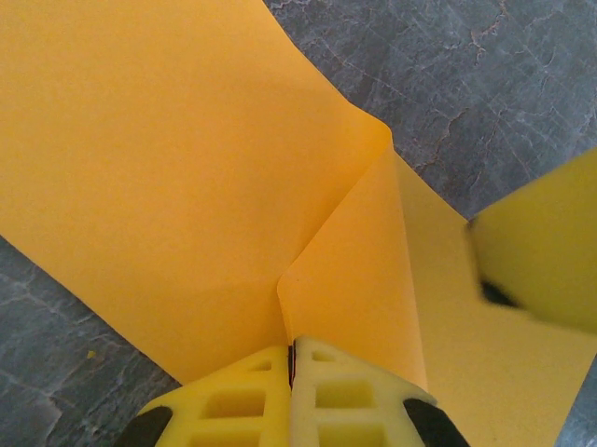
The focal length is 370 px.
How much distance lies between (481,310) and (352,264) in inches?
2.05

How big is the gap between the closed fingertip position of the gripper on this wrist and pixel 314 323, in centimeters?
1.1

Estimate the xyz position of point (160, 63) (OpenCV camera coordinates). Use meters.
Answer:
(-0.036, -0.044, 0.099)

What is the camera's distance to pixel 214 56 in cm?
10.6

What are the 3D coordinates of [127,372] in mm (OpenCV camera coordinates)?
(-38, 33, 82)

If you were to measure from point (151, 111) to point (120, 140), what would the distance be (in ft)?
0.04

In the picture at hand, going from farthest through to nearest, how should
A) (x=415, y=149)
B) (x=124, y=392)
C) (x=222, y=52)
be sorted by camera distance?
(x=415, y=149) → (x=222, y=52) → (x=124, y=392)

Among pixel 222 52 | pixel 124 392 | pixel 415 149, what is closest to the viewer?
pixel 124 392

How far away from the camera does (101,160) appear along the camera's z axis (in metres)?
0.09

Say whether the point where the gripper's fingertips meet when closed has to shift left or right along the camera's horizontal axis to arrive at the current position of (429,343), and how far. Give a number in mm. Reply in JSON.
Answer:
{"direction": "right", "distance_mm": 41}

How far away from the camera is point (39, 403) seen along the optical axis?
0.246ft

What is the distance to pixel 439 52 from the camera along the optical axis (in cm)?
14.3

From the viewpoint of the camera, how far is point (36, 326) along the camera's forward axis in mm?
77

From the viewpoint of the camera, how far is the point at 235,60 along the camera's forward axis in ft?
0.35

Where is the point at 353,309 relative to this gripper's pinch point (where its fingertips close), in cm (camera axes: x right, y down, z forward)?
(1.6, -1.0, 1.2)

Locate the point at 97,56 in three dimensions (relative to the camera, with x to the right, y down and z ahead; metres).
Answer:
(-0.050, -0.043, 0.093)

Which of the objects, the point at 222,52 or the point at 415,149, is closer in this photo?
the point at 222,52

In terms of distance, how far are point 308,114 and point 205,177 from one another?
3.9 cm

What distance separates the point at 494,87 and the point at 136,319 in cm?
15.9

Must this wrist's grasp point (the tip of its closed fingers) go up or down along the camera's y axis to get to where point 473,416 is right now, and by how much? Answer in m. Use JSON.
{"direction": "down", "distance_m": 0.026}

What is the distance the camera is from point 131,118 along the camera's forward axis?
0.09 meters

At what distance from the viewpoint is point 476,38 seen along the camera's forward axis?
0.15 meters

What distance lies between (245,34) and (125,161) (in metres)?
0.05

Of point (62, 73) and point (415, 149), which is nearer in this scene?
point (62, 73)

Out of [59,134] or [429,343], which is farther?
[429,343]

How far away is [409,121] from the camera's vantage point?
0.13m

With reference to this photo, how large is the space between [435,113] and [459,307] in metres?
0.07
